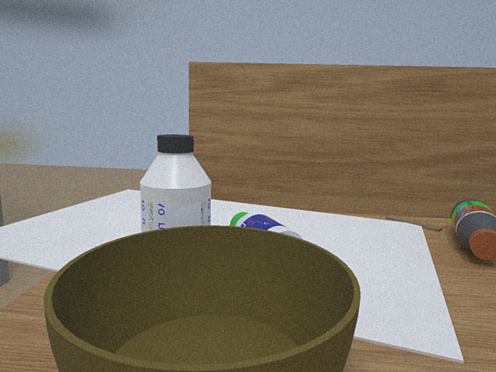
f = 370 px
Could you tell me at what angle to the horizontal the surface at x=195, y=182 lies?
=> 56 deg
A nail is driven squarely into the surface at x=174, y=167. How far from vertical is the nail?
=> 56 deg
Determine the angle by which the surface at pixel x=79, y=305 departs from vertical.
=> 9 deg
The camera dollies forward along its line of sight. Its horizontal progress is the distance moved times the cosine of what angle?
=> 12 deg
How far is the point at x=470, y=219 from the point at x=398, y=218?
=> 13cm
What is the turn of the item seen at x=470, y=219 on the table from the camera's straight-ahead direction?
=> 24 deg
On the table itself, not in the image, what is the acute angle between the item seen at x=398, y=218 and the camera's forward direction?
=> 43 deg
